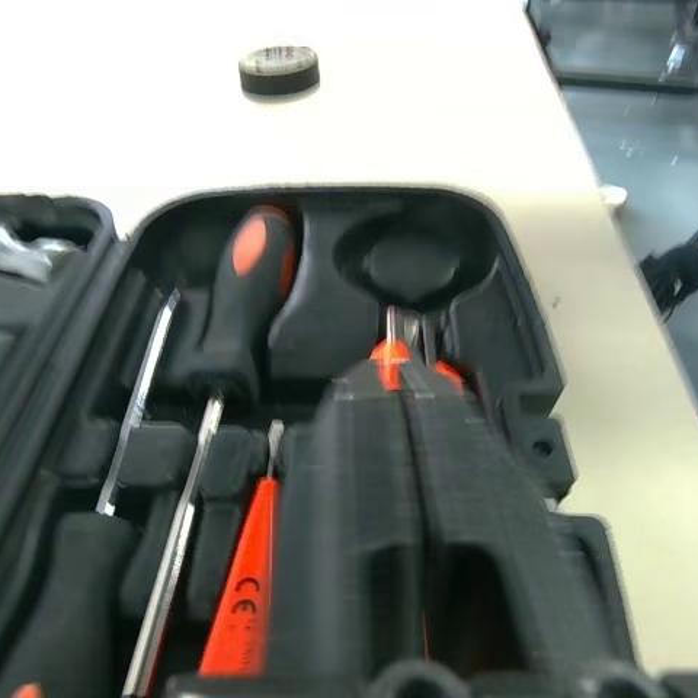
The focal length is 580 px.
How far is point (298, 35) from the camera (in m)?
0.432
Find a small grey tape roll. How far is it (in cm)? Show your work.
Pixel: (278, 70)
Opposite edges: (240, 73), (317, 67)
Size in the image = sqrt((317 - 240)^2 + (73 - 67)^2) = 77 px
Physical size: about 4.9 cm
Depth = focal length * physical size / size in the image = 580 * 4.9 / 77 = 36.9 cm
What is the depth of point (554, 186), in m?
0.273
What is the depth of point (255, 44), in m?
0.426
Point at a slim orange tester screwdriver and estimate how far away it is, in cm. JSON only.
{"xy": [243, 580], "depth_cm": 13.0}
